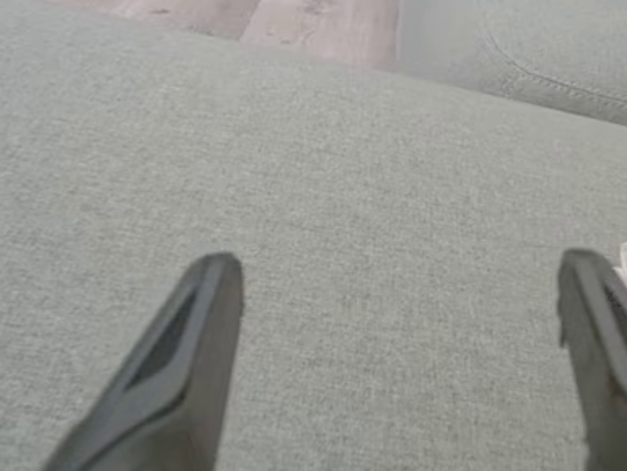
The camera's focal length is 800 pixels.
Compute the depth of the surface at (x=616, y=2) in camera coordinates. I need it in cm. About 73.2 centimetres from the camera.
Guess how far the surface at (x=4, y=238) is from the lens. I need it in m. It's about 0.279 metres away.
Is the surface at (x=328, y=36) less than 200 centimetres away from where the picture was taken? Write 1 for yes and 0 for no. 1
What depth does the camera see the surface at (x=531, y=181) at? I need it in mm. Maybe 369 millimetres.
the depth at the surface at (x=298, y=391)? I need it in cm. 24.3 centimetres, roughly.
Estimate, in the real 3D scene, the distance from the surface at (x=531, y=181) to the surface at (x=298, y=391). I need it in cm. The distance is about 18.1 centimetres.
